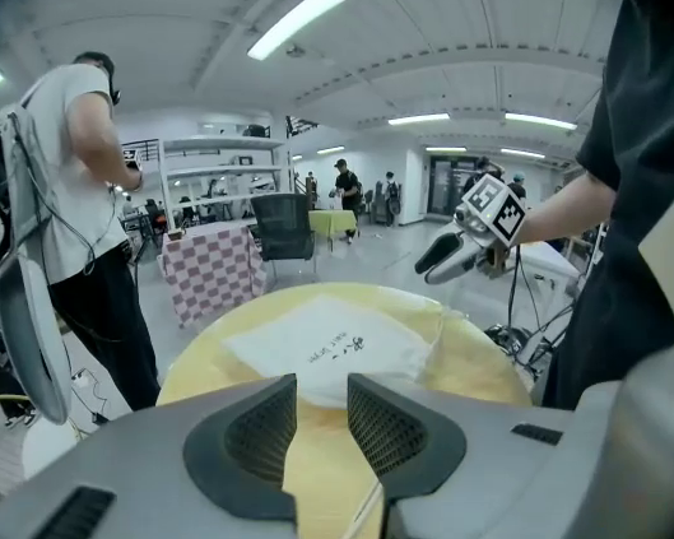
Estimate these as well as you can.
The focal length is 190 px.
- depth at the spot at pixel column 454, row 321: 15.8 inches.
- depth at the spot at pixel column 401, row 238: 176.1 inches.
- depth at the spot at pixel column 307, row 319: 15.1 inches.
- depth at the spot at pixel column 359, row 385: 3.7 inches.
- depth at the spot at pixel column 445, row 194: 236.2 inches.
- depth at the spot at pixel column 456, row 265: 11.3 inches.
